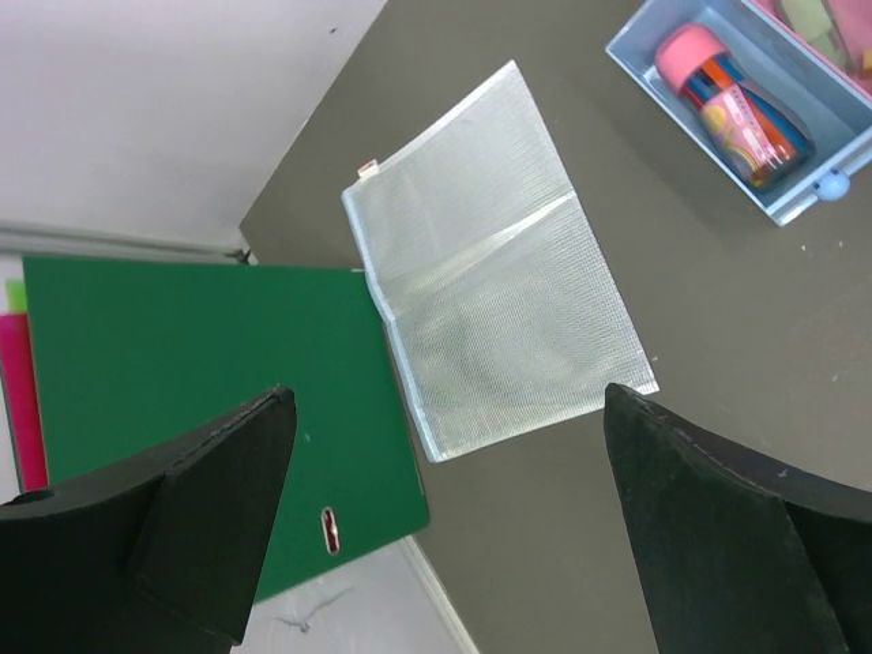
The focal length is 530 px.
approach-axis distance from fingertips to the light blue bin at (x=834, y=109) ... 25.4 centimetres.
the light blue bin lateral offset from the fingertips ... Right: 25.4 centimetres.
